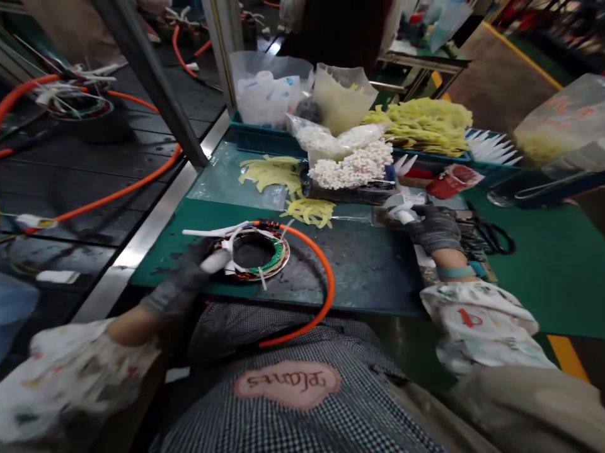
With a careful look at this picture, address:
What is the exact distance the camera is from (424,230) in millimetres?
356

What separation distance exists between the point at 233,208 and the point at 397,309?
40.2cm

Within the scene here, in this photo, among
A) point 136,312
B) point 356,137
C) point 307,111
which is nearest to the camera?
point 136,312

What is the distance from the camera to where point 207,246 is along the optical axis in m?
0.29

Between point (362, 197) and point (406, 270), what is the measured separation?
0.723 feet

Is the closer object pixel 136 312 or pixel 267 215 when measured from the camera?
pixel 136 312

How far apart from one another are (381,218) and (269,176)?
28.7cm

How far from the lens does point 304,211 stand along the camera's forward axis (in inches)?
16.85

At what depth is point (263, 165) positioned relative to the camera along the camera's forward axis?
477mm

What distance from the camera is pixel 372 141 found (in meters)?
0.35

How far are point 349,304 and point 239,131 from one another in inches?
20.74

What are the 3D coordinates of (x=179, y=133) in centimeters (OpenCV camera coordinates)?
(-22.5, -22.7, 35.4)

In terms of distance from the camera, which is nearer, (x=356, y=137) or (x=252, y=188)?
(x=356, y=137)

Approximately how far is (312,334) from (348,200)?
1.217 feet

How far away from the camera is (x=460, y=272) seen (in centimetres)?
31.3

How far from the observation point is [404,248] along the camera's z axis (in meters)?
0.42

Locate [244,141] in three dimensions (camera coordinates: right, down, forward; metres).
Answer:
(-0.138, -0.268, 0.465)

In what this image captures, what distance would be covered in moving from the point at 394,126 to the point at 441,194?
0.25 meters

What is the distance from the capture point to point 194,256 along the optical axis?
0.875 ft

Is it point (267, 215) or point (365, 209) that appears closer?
point (267, 215)

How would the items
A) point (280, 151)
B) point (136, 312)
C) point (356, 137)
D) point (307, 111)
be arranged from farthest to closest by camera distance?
point (280, 151)
point (307, 111)
point (356, 137)
point (136, 312)

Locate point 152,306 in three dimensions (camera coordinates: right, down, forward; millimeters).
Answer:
(-177, 126, 226)

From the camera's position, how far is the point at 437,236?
342mm
